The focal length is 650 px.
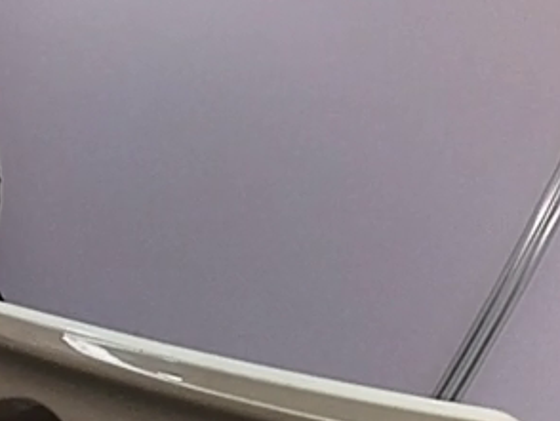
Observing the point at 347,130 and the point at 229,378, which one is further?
the point at 347,130

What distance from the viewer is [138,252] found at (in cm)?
74.6

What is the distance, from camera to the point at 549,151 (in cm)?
91.2

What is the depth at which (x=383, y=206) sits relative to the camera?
0.84 metres

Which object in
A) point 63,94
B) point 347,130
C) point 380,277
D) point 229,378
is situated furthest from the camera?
point 380,277

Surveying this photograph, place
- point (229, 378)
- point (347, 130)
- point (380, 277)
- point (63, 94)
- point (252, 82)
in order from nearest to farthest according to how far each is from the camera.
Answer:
point (229, 378), point (63, 94), point (252, 82), point (347, 130), point (380, 277)

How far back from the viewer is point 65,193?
70.2 cm

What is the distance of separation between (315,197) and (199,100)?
0.19m

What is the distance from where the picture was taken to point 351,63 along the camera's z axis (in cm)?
77.9

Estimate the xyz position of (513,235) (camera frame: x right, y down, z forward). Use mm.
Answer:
(346, 36, 923)

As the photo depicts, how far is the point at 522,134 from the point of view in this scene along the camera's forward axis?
88.9 centimetres

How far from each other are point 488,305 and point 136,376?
891mm

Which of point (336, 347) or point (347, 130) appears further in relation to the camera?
point (336, 347)

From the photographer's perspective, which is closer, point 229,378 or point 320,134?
point 229,378

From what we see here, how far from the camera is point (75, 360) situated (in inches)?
4.43

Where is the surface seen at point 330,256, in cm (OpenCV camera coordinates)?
(6.5, 5.9, 82.9)

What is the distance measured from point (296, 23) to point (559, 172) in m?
0.47

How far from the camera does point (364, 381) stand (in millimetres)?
894

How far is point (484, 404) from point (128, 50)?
0.68 m

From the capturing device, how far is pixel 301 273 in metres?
0.82

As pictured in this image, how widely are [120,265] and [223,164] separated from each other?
168 millimetres

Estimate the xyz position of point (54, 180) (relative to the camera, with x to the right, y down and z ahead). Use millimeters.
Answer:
(-251, -35, 694)

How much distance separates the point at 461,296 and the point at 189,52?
51.6 centimetres
